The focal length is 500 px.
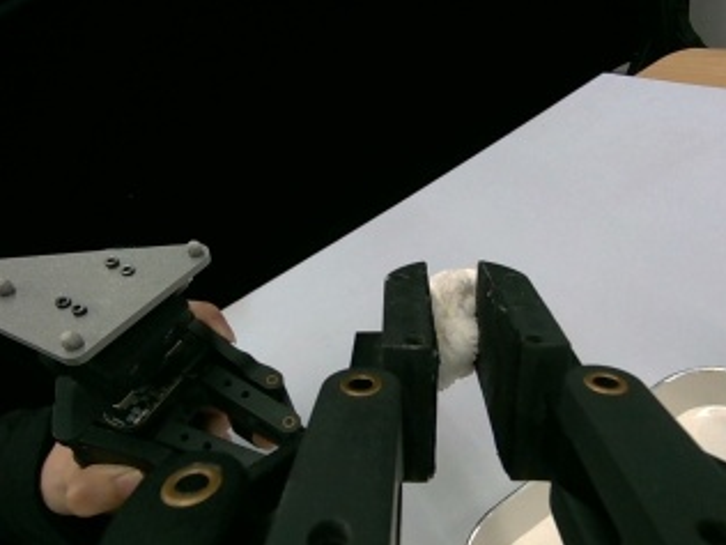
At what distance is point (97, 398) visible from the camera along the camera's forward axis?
20.6 centimetres

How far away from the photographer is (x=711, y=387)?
0.670 ft

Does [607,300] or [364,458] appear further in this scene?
[607,300]

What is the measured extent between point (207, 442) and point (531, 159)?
36.9 cm

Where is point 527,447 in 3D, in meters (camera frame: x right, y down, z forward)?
(0.026, 0.028, 0.077)

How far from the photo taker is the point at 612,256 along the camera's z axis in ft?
1.007

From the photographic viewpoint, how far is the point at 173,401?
21.7 centimetres

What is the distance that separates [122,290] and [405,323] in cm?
14.7

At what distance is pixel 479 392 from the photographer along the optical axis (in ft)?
0.911

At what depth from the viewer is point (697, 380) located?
0.676ft

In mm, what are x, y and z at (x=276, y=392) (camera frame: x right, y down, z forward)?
(-38, 53, 226)

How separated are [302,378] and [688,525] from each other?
1.086ft

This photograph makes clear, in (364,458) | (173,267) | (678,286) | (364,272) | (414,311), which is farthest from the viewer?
(364,272)

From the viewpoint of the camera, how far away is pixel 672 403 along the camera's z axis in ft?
0.687

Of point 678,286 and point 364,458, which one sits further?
point 678,286

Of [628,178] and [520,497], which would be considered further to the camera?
[628,178]

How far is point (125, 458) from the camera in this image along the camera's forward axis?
20.3 cm

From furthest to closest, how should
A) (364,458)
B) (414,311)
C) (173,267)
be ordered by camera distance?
1. (173,267)
2. (414,311)
3. (364,458)

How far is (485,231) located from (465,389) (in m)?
0.156

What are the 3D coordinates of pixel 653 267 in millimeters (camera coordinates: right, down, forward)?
(173, -3, 283)

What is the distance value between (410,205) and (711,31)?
100.2cm

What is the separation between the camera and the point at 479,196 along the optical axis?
0.444 metres

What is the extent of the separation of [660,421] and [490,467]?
7.83 inches
